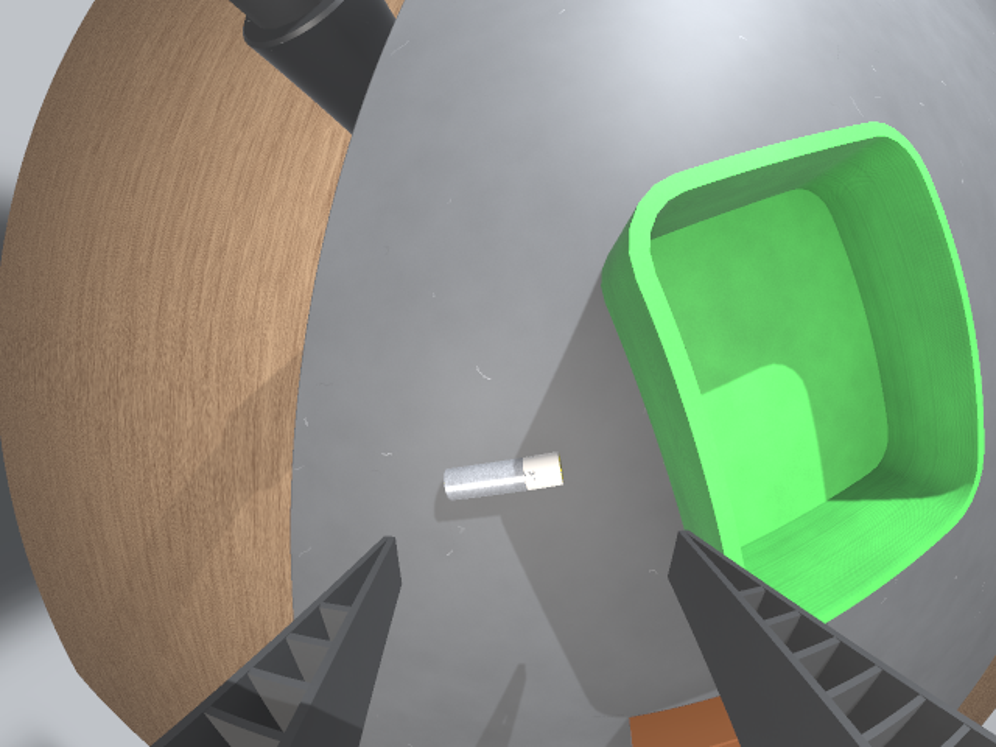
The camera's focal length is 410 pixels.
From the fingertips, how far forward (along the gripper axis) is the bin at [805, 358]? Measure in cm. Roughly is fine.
7 cm

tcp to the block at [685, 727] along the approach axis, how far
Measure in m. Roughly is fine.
0.03 m

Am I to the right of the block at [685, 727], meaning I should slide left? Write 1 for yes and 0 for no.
0

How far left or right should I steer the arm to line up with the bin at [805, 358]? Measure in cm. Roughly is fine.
right by 13 cm

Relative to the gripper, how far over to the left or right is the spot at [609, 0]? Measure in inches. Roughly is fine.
right by 2 in

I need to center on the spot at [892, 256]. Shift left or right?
right

